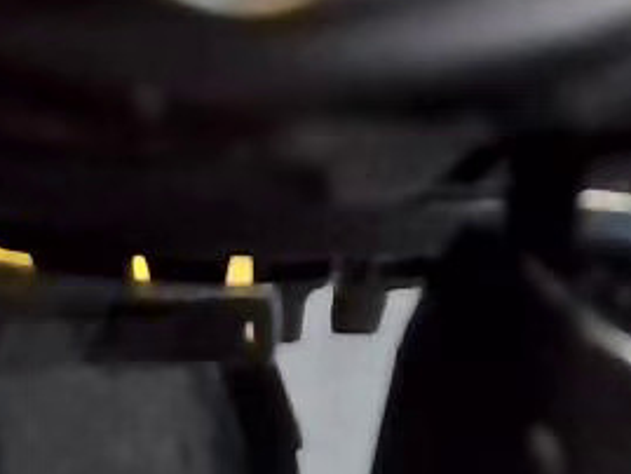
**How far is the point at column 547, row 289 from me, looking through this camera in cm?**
Approximately 5.3 centimetres.

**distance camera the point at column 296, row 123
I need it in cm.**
Approximately 5.6 centimetres.

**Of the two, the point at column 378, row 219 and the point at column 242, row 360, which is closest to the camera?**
The point at column 378, row 219.

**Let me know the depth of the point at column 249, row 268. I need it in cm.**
Approximately 11.6 centimetres.

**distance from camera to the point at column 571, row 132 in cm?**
Approximately 5.7 centimetres.

